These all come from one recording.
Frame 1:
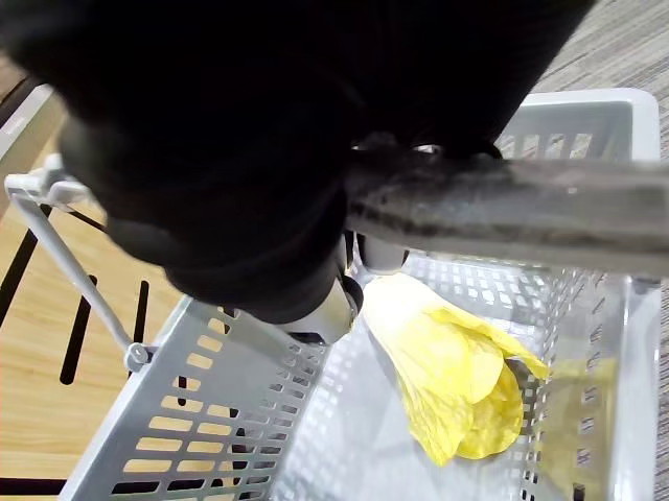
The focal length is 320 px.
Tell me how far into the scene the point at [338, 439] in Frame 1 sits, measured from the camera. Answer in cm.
The depth is 32.8 centimetres.
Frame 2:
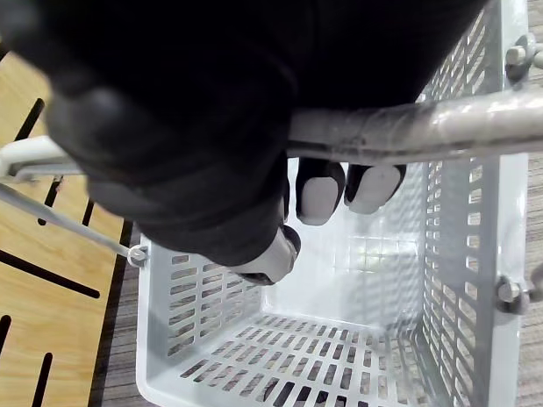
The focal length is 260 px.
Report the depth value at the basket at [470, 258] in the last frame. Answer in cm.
It's roughly 17.1 centimetres from the lens.
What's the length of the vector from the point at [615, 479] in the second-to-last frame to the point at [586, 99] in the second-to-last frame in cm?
Straight line: 20.1 centimetres.
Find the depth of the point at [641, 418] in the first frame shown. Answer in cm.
It's about 11.4 centimetres away.
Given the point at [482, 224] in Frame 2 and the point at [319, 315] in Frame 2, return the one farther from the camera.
It's the point at [319, 315] in Frame 2.
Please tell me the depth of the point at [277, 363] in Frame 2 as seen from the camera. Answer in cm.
Somewhere near 26.4 centimetres.
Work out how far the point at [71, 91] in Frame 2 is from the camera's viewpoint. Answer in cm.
I'd estimate 4.5 centimetres.
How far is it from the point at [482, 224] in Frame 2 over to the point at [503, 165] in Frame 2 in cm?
Straight line: 3.8 centimetres.
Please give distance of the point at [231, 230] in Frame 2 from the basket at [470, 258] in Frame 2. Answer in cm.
Looks like 17.2 centimetres.
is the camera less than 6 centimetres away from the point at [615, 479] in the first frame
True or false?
False
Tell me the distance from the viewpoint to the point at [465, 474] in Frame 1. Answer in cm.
That's 27.0 centimetres.
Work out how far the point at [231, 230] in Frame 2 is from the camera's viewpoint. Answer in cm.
Depth: 7.2 centimetres.
